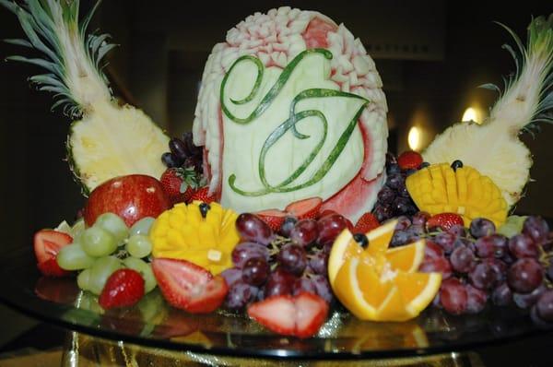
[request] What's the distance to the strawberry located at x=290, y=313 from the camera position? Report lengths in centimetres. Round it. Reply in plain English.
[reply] About 53 centimeters.
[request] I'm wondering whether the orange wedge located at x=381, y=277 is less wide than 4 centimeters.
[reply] Nope
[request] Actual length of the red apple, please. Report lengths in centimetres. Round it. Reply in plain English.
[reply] It measures roughly 8 centimeters.
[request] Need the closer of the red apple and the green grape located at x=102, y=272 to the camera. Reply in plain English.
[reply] The green grape, by the look of it.
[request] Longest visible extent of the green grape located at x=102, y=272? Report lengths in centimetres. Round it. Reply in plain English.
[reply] About 3 centimeters, I think.
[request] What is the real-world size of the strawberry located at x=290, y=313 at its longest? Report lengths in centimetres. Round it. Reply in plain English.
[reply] around 5 centimeters
